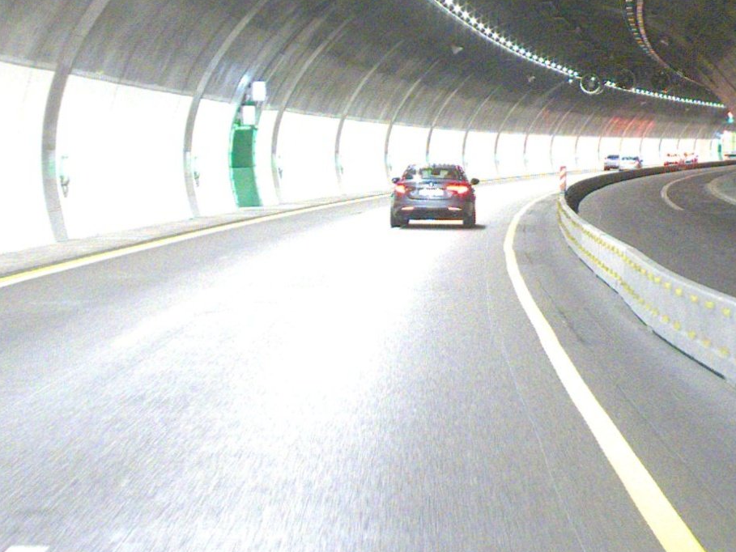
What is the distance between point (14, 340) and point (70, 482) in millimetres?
10151

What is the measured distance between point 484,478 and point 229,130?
59.8 metres

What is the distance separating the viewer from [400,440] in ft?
49.6

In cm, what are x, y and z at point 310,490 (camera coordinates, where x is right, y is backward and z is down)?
(-26, -1278, 98)

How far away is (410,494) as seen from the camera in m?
12.8

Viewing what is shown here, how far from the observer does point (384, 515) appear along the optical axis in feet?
38.9

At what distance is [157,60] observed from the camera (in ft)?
187

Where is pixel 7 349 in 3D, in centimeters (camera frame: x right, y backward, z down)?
(-286, -2212, 57)

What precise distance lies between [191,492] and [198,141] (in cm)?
5442

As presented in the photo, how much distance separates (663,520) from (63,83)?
120ft

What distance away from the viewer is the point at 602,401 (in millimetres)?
17586

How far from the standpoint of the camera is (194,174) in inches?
2611

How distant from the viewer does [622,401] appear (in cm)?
1740

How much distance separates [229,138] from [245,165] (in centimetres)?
368

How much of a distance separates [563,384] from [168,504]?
718cm

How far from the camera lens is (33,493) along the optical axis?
12723 millimetres

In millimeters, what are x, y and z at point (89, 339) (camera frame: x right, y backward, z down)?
(-2321, -23175, 526)

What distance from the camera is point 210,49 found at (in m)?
64.2
